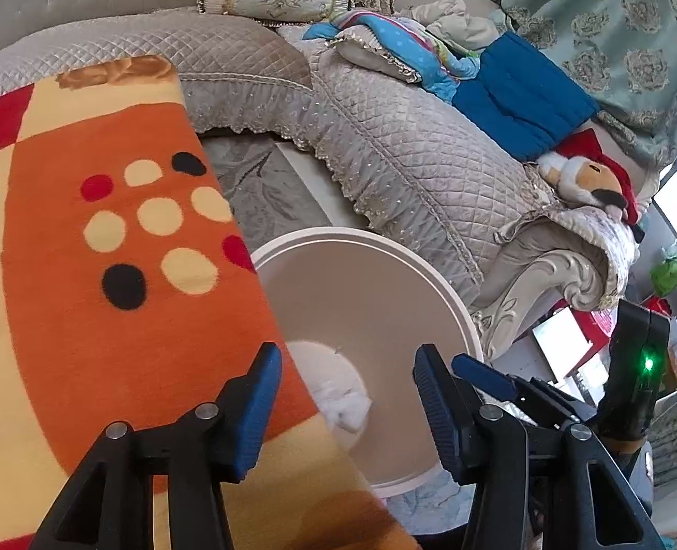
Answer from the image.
The nearer to the camera, of the plush toy near (590,181) and the bin near (435,279), is the bin.
Of pixel (242,60) and pixel (124,442), the shallower in depth is pixel (124,442).
Looking at pixel (426,245) and pixel (363,385), what sits nearer the lens is pixel (363,385).
The distance between the lens and pixel (493,414) is 0.07 meters.
The distance from the camera to pixel (431,130) is 0.69 meters.
The distance from the camera to pixel (349,45) is 0.79 meters.
Measured in 3D, the distance from the bin near (435,279) to pixel (431,130) is 0.51 meters.
